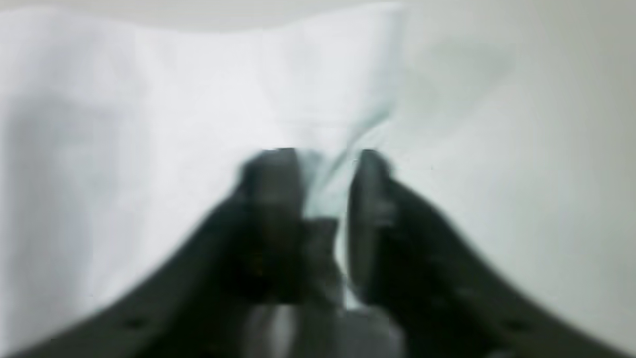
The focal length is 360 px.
The spot at column 579, row 244 — depth? (Unit: cm) Round it. Number only.

12

Quick sanity check: the spot at column 607, row 30 more than 20 cm out from the camera?

No

Depth of the spot at column 506, row 144 from the viewer? (Unit: cm) Round it. Number only.

12

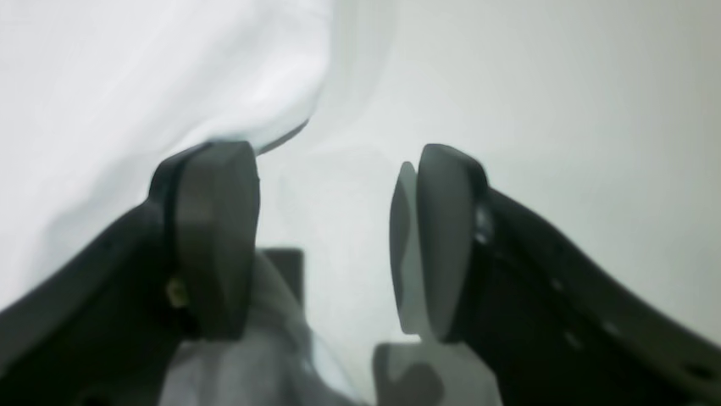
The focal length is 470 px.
The spot at column 588, row 135 — depth? (Unit: cm) Round it. Number only.

15

Quick sanity check: the spot at column 707, row 180 more than 9 cm out from the camera?

Yes

Depth of the spot at column 596, row 204 from the viewer? (Unit: cm) Round it. Number only.

15

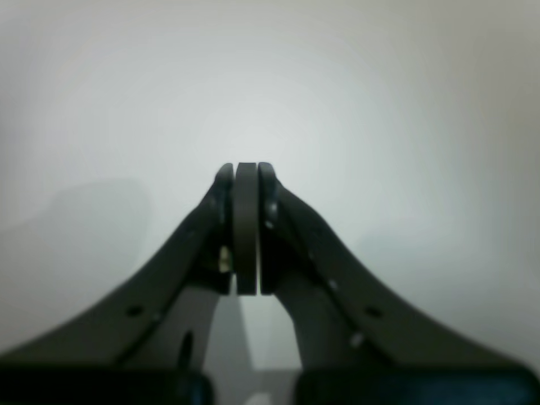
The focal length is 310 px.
The spot at column 120, row 304 — depth? (Unit: cm) Round it. Number only.

6

Quick sanity check: the spot at column 110, row 345 more than 10 cm out from the camera?

No

Depth of the spot at column 143, row 296 from the viewer? (Unit: cm) Round it. Number only.

6

